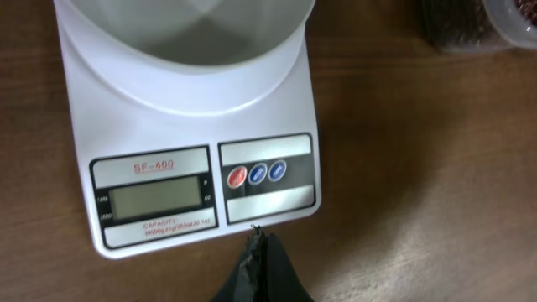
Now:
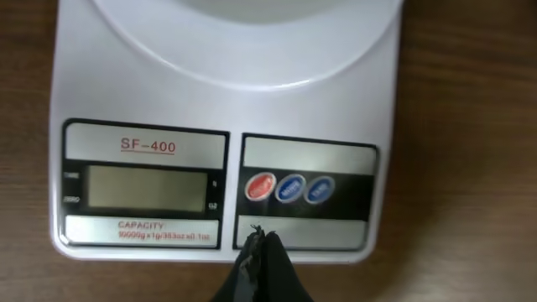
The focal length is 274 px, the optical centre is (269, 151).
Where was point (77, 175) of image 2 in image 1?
[106, 198]
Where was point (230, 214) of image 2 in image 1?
[220, 200]
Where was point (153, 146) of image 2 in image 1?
[158, 165]
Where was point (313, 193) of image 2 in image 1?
[273, 173]
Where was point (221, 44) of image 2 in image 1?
[193, 88]
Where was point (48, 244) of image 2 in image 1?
[92, 254]
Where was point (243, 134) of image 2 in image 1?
[218, 143]
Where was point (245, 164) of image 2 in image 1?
[223, 163]
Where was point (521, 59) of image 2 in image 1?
[394, 53]
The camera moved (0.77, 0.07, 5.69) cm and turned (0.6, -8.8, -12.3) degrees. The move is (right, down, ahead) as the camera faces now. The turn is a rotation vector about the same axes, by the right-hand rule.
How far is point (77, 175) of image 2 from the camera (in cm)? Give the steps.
Same point in image 1: (106, 198)
Lens distortion: small
With the camera's turn undone = (106, 198) rotated by (-0.6, 8.8, 12.3) degrees = (152, 168)
Parallax in x = 152 − 77 = 75 px
Pixels from centre = 152 − 269 = -117 px
Depth = (focal length × move right − pixels from centre × move ahead) / parallax = (274 × 0.77 − (-117) × 5.69) / 75 = (210.98 − (-665.73)) / 75 = 876.71 / 75 = 11.7 cm
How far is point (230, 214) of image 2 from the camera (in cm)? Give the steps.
Same point in image 1: (220, 200)
Lens distortion: small
With the camera's turn undone = (220, 200) rotated by (-0.6, 8.8, 12.3) degrees = (253, 195)
Parallax in x = 253 − 230 = 23 px
Pixels from centre = 253 − 269 = -16 px
Depth = (focal length × move right − pixels from centre × move ahead) / parallax = (274 × 0.77 − (-16) × 5.69) / 23 = (210.98 − (-91.04)) / 23 = 302.02 / 23 = 13.1 cm
